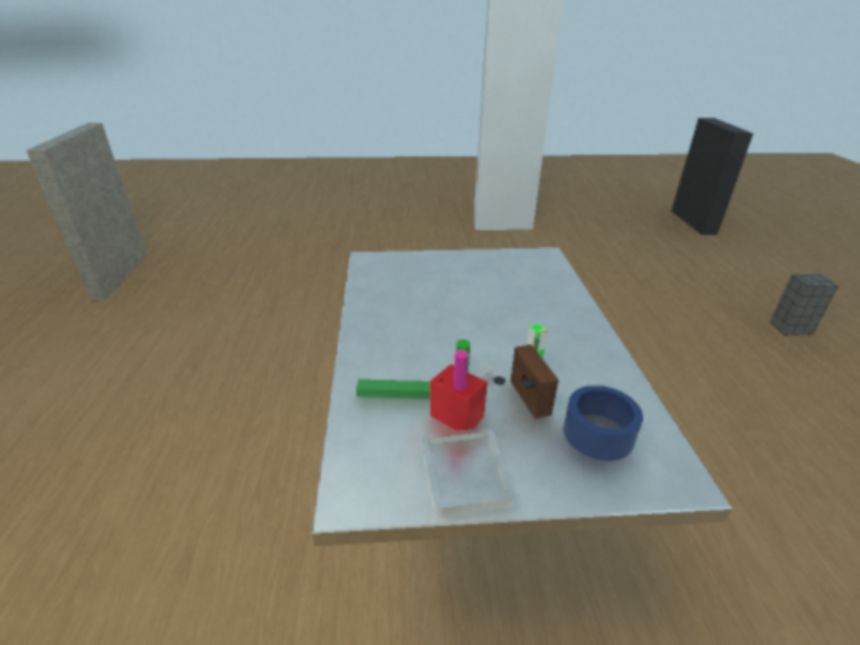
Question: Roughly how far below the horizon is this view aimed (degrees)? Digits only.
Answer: 34

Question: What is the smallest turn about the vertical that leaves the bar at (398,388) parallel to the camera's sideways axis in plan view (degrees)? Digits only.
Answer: 2

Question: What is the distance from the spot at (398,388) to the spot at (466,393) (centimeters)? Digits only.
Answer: 12.9

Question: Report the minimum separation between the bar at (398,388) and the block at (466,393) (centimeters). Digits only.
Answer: 1.8

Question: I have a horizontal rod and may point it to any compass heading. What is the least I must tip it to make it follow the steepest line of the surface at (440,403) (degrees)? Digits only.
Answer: 90

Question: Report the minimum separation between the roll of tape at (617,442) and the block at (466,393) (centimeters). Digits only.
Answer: 11.3

